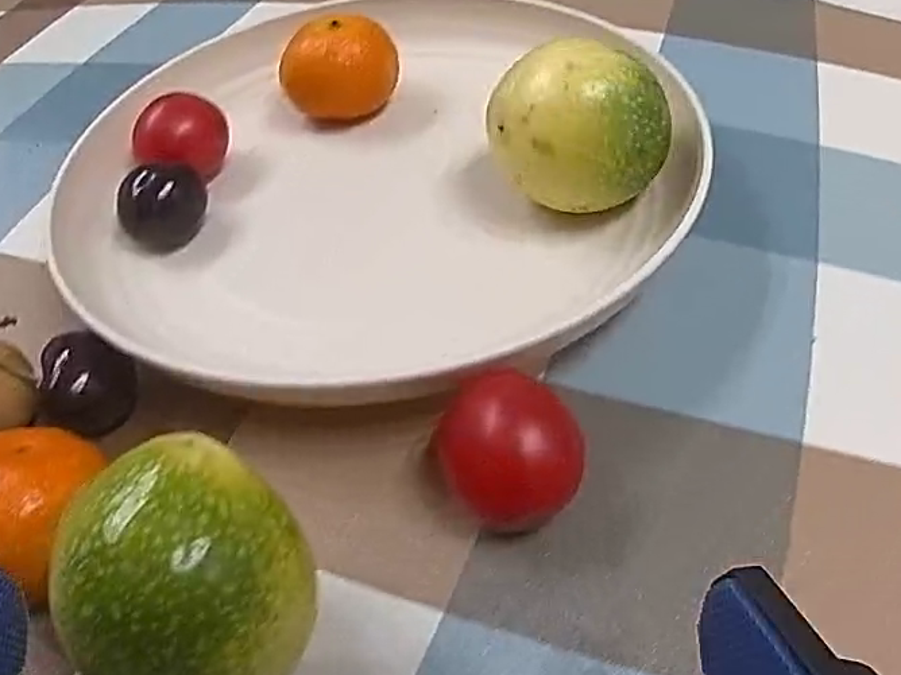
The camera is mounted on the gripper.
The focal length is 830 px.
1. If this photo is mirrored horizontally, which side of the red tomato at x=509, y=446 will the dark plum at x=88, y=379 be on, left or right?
Right.
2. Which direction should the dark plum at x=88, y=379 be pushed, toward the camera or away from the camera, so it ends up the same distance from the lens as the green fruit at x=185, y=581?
Toward the camera.
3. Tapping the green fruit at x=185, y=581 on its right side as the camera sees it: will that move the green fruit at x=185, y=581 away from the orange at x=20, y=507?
No.
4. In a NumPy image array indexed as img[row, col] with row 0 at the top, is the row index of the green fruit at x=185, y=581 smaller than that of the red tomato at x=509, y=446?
No.
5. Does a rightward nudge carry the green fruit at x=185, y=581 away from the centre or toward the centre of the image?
Toward the centre.
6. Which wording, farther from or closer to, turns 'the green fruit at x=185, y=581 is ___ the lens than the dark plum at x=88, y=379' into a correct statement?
Closer to.
